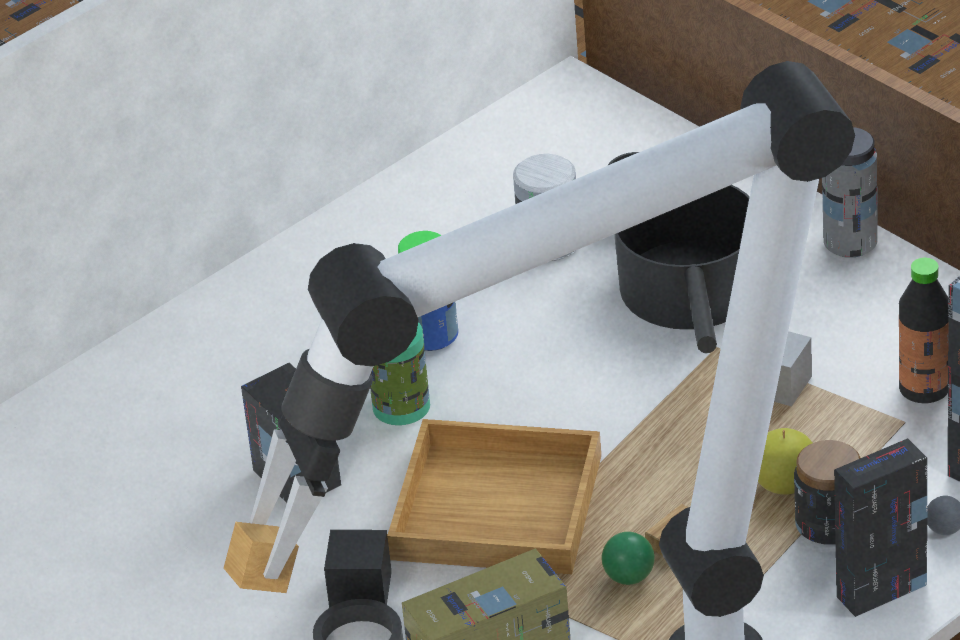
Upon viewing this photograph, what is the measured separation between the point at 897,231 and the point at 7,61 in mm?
1116

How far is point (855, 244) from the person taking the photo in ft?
14.768

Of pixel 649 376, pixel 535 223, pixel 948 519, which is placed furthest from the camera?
pixel 649 376

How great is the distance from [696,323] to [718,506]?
0.479 m

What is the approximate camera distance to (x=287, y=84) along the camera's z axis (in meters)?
4.530

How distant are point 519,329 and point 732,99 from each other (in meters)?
0.477

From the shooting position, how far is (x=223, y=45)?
4425mm

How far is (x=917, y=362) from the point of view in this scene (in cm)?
427.4

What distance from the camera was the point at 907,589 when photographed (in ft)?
13.351

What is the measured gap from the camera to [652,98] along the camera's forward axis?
4.868 metres

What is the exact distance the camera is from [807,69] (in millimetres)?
3606

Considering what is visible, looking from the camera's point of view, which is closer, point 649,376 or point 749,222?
point 749,222

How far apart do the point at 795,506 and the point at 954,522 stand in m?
0.171

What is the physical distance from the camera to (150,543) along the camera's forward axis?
4222 mm

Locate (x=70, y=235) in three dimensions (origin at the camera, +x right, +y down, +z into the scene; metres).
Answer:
(-0.468, -0.096, 4.385)

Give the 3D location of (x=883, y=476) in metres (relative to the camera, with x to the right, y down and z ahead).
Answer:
(0.415, 0.161, 3.950)

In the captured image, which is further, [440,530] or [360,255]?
[440,530]
